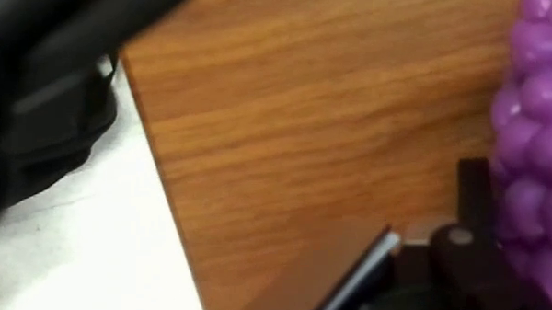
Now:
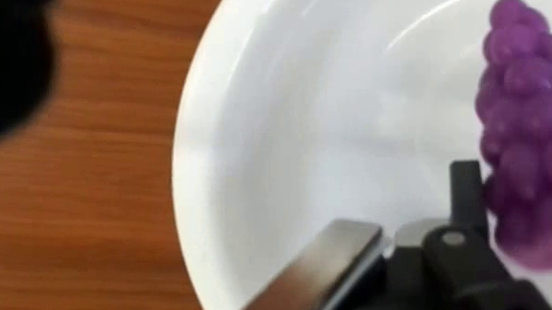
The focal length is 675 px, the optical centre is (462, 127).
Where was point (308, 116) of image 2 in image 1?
out of view
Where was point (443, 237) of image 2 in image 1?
on the gripper
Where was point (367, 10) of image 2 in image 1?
out of view
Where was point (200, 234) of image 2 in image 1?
out of view
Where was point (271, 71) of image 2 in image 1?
out of view
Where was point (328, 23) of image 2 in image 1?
out of view
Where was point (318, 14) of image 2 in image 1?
out of view
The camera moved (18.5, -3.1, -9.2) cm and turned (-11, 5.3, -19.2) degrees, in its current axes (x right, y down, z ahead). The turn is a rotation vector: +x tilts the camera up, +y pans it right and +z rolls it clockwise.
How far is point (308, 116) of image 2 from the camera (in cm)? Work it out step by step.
In image 1: out of view, so can't triangulate
Estimated depth ≈ 22.5 cm
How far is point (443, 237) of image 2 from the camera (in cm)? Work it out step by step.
In image 1: it moves with the camera, so can't triangulate
Estimated depth ≈ 11.8 cm
